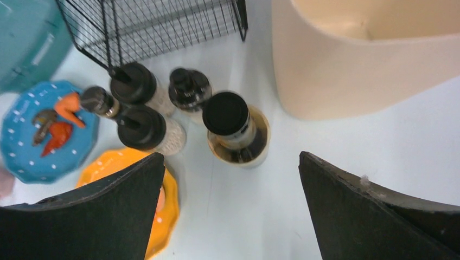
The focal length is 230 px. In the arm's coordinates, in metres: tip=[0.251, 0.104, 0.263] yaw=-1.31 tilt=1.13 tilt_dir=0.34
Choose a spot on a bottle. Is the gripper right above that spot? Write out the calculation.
Bottle: pixel (151, 132)
Spot straight below the gripper: (256, 175)
Offset right in the image ≈ -0.130 m
Offset up in the image ≈ 0.051 m
Image right, in the arm's axes = (cos(yaw), sin(yaw)) = (cos(-1.31), sin(-1.31)) = (0.258, -0.966)
Image up, in the arm's axes = (-sin(yaw), cos(yaw)) = (0.966, 0.258)
Move = offset right × image right + offset up × image up = -0.130 × (0.258, -0.966) + 0.051 × (0.966, 0.258) = (0.016, 0.139) m
Target = tip + move = (0.251, 0.104) + (0.016, 0.139) = (0.267, 0.243) m
Distance to move = √(0.016² + 0.139²) = 0.140 m
Lined up (within 0.02 m)? 0.140 ≥ 0.02, so no
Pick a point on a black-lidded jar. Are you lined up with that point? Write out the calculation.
Black-lidded jar: pixel (190, 89)
Spot straight below the gripper: (256, 175)
Offset right in the image ≈ -0.074 m
Offset up in the image ≈ 0.104 m
Image right, in the arm's axes = (cos(yaw), sin(yaw)) = (cos(-1.31), sin(-1.31)) = (0.258, -0.966)
Image up, in the arm's axes = (-sin(yaw), cos(yaw)) = (0.966, 0.258)
Move = offset right × image right + offset up × image up = -0.074 × (0.258, -0.966) + 0.104 × (0.966, 0.258) = (0.081, 0.098) m
Target = tip + move = (0.251, 0.104) + (0.081, 0.098) = (0.332, 0.202) m
Distance to move = √(0.081² + 0.098²) = 0.127 m
Lined up (within 0.02 m)? 0.127 ≥ 0.02, so no
